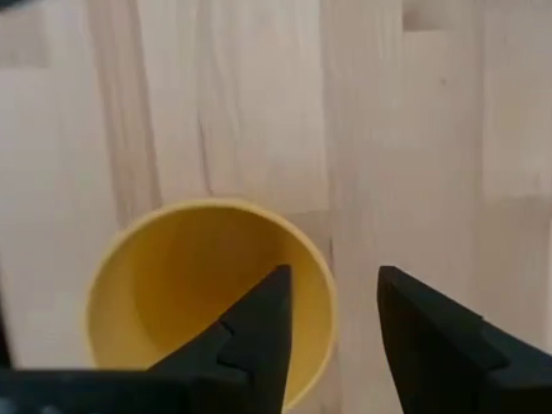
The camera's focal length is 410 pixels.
Prompt: Need the left-right offset of the cup seen at [182, 291] wrt the fingertips. Report lengths in mm. Leave out the unit. Use signs: + is right.
Response: -65

Prompt: How far does the arm still need to advance before the fingertips are even with the cup seen at [182, 291] in mm? Leave out the unit.
Response: 73

Prompt: In the wrist cam, what up/down offset separates the end effector's pointing axis from the cup seen at [182, 291] in mm? Leave out the unit. Positive means up.
Response: -46

